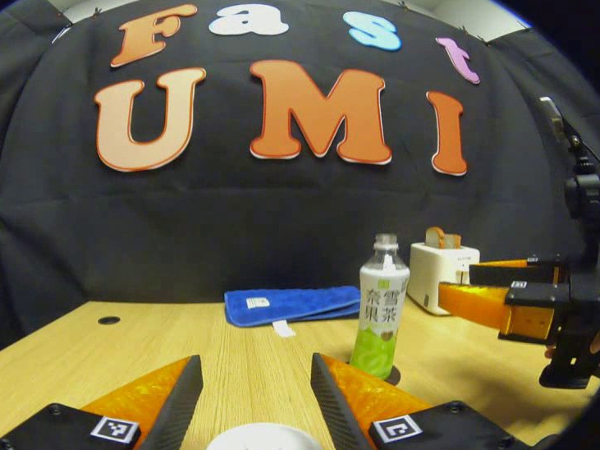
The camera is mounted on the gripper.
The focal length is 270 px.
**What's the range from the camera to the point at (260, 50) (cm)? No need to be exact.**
58 cm

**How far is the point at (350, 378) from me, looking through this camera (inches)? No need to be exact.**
4 in

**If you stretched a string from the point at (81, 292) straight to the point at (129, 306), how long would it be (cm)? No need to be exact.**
17 cm

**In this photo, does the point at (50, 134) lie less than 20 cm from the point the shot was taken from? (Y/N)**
N

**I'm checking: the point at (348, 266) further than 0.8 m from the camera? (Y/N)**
N

